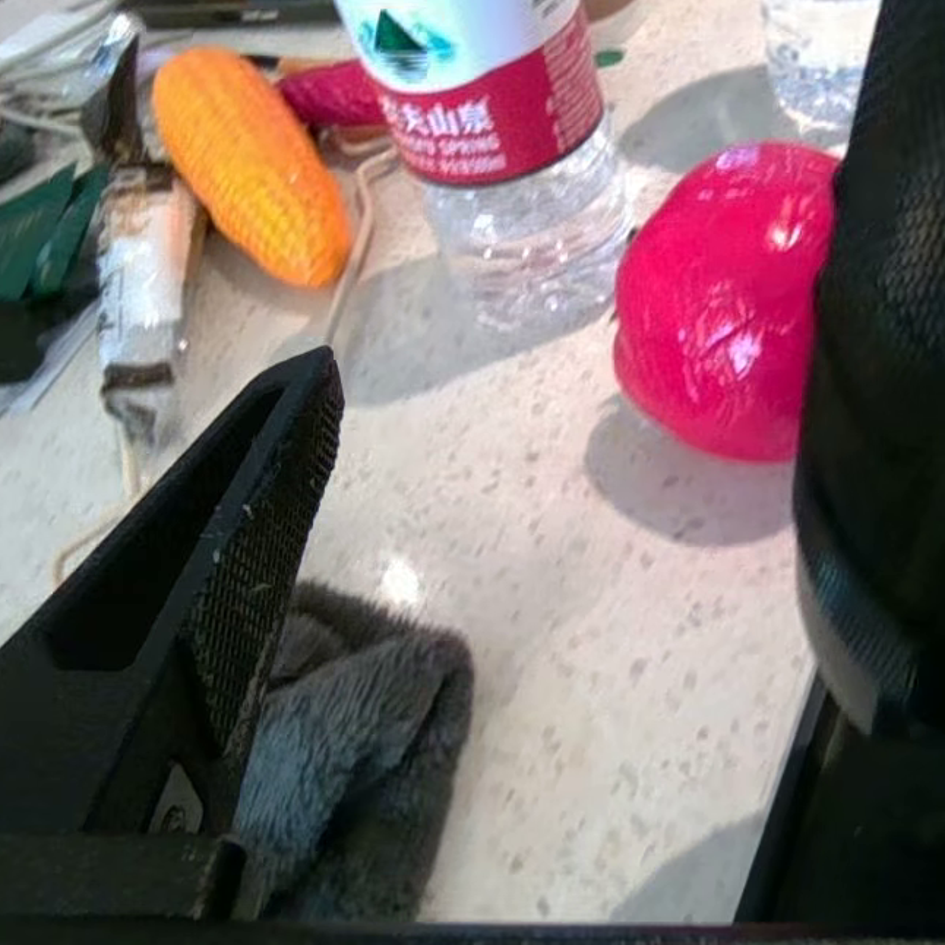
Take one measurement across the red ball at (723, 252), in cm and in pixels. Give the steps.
Actual span ≈ 7.6 cm
Edges: (693, 448), (741, 144)
Span in pixels = √((741 − 693)² + (448 − 144)²) = 308 px
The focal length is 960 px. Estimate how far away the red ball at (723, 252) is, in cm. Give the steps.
Distance = focal length × actual span / span in pixels = 960 × 7.6 / 308 = 23.7 cm
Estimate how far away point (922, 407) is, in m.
0.09
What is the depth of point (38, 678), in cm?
7.5
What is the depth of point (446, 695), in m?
0.22
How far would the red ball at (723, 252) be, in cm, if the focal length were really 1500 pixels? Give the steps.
Distance = focal length × actual span / span in pixels = 1500 × 7.6 / 308 = 37.0 cm
